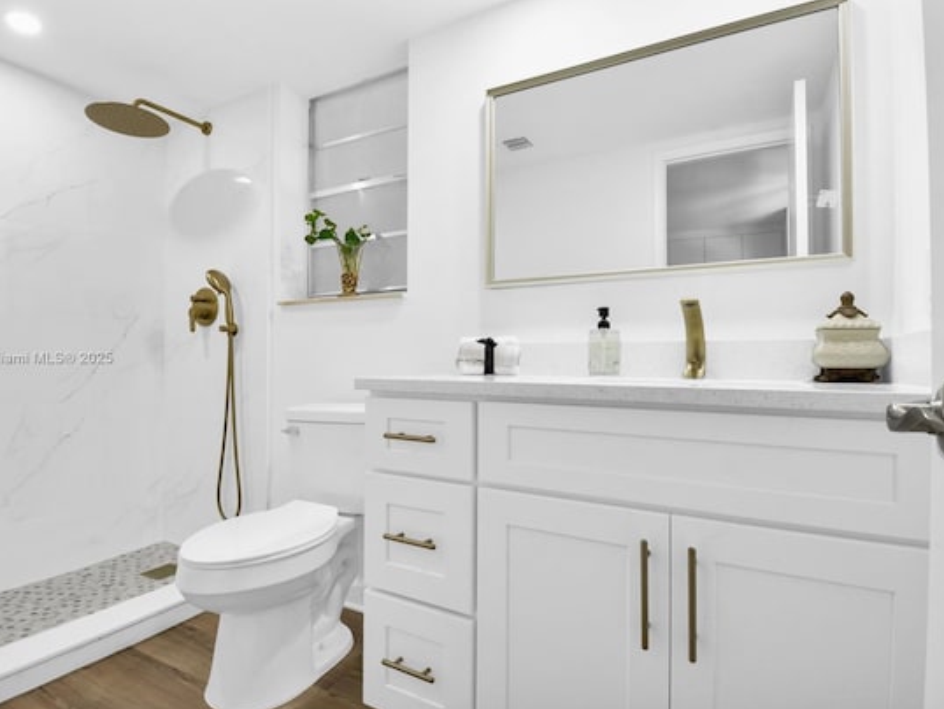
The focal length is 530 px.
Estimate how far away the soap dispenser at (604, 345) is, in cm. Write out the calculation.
Edges: (605, 306), (603, 375)
Real size ≈ 20.6 cm
Size in pixels = √((605 - 603)² + (375 - 306)²) = 69 px
Distance = focal length · real size / size in pixels = 530 · 20.6 / 69 = 158.2 cm
